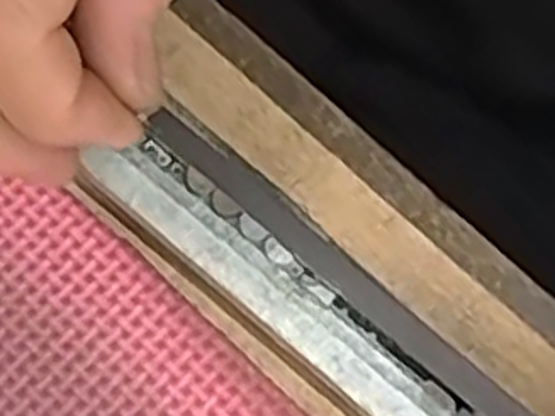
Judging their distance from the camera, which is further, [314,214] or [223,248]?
[314,214]

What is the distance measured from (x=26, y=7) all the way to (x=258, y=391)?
10.0 cm

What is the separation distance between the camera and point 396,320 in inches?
8.04

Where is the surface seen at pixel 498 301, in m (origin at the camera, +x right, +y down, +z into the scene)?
(0.051, 0.022, 0.235)

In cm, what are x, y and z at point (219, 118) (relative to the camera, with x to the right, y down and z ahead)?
(-1.4, -2.2, 23.7)

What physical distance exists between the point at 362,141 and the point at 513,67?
0.108 metres

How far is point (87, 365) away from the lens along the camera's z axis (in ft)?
0.682

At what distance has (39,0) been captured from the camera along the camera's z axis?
0.156 metres

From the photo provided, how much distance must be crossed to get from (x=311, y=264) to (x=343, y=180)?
4.0cm

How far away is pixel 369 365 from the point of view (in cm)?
19.8

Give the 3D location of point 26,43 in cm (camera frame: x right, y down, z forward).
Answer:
(-4.2, -2.7, 15.7)

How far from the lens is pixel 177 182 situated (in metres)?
0.201

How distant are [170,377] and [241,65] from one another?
79 millimetres

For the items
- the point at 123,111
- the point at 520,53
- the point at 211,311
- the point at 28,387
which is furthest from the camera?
the point at 520,53

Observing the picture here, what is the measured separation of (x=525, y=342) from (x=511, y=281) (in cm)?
1.4

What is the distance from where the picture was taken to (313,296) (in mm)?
200

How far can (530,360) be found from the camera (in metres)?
0.233

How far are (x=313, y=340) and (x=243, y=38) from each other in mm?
82

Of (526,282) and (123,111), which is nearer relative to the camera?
(123,111)

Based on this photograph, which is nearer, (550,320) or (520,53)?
(550,320)

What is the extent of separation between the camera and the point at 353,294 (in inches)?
7.99

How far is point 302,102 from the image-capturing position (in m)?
0.240

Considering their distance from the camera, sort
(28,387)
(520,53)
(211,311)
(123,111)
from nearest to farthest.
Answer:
(123,111), (28,387), (211,311), (520,53)
